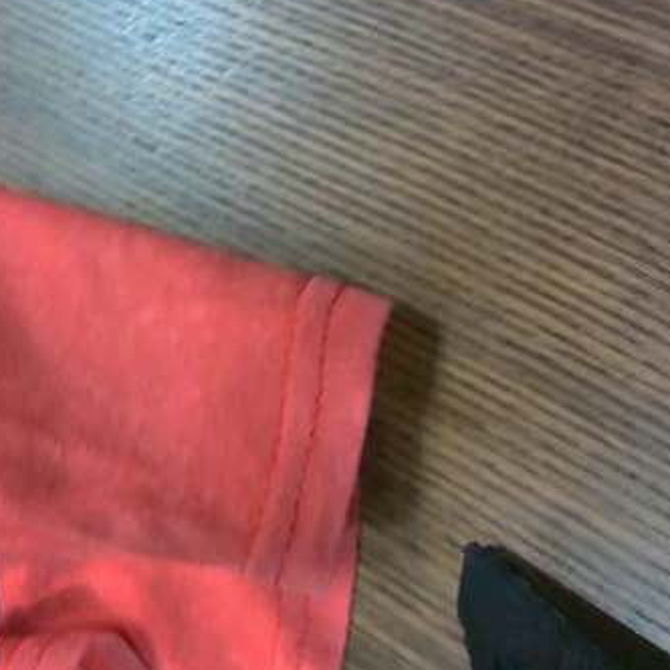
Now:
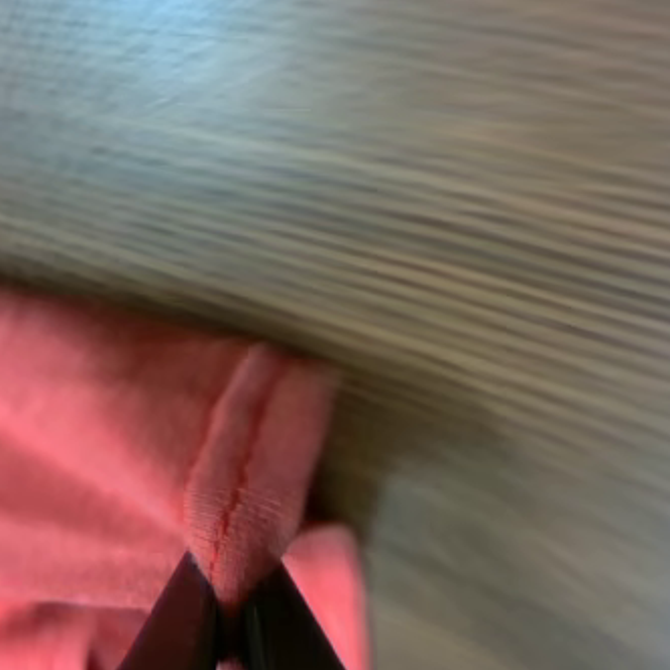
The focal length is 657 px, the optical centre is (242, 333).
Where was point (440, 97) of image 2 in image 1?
[565, 254]
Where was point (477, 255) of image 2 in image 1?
[556, 388]
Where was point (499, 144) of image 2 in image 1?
[603, 304]
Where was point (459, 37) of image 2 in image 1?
[595, 211]
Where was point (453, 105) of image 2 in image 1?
[573, 263]
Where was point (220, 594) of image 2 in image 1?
on the gripper
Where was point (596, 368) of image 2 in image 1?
[630, 505]
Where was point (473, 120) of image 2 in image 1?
[587, 279]
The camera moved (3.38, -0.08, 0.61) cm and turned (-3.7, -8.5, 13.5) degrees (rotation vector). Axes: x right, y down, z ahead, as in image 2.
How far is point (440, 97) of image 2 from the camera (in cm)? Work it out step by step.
Match in image 1: (565, 254)
Lens distortion: small
Corrected for the turn = (565, 254) rotated by (3.7, 8.5, -13.5) degrees = (665, 108)
Disparity in x = 665 - 440 = 225 px
Pixels from centre = 665 - 242 = 423 px
Depth = (focal length * move right - pixels from centre * move ahead) / disparity = (657 * 3.38 - 423 * 0.61) / 225 = (2220.66 - 258.03) / 225 = 1962.63 / 225 = 8.7 cm
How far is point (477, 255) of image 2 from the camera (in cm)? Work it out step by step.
Match in image 1: (556, 388)
Lens distortion: small
Corrected for the turn = (556, 388) rotated by (3.7, 8.5, -13.5) degrees = (685, 255)
Disparity in x = 685 - 477 = 208 px
Pixels from centre = 685 - 242 = 443 px
Depth = (focal length * move right - pixels from centre * move ahead) / disparity = (657 * 3.38 - 443 * 0.61) / 208 = (2220.66 - 270.23) / 208 = 1950.43 / 208 = 9.4 cm
